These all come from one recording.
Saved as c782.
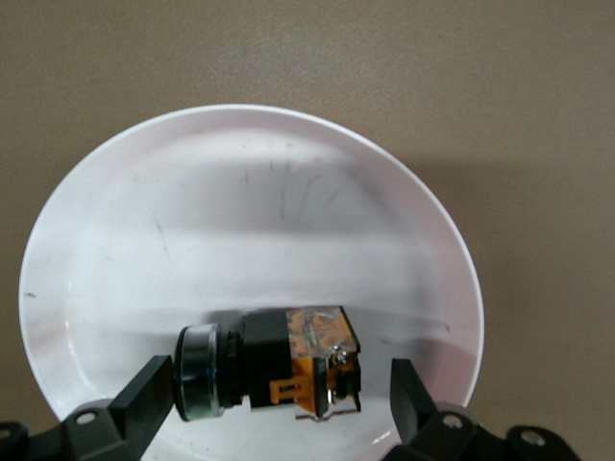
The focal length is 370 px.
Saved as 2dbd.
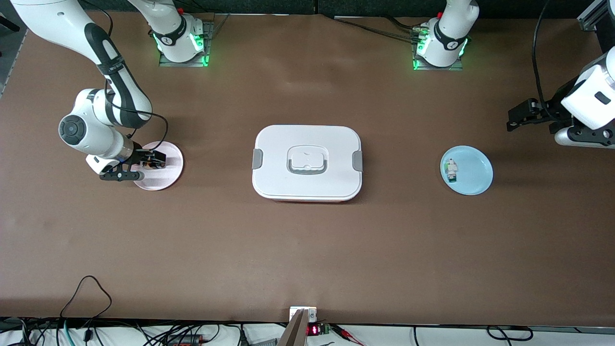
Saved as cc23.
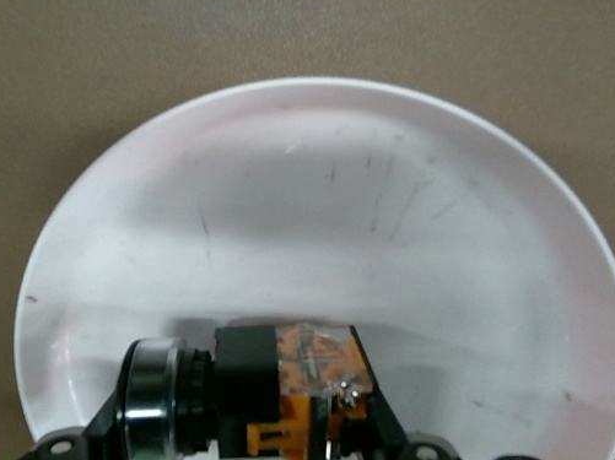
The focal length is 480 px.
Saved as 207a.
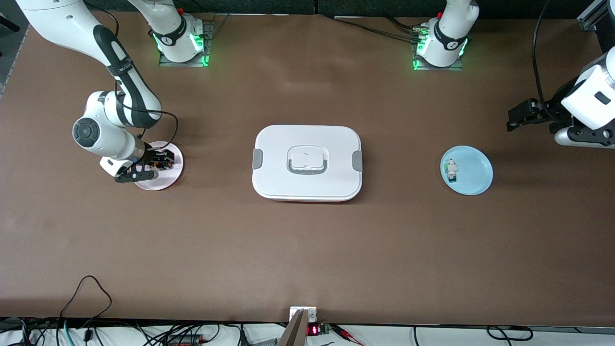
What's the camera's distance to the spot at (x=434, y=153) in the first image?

14.6 cm

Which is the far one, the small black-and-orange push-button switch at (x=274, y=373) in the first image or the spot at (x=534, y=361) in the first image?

The spot at (x=534, y=361) in the first image

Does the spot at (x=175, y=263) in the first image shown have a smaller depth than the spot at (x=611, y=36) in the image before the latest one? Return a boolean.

False

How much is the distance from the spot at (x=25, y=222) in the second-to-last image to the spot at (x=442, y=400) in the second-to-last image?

15.1 cm

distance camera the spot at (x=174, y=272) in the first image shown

16.0 cm

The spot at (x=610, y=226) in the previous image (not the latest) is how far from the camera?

14.7 cm

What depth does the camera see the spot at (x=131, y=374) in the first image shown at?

17.2 cm

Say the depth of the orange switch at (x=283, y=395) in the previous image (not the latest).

11.7 cm

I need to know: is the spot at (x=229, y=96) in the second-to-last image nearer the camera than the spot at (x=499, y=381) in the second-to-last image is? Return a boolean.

True

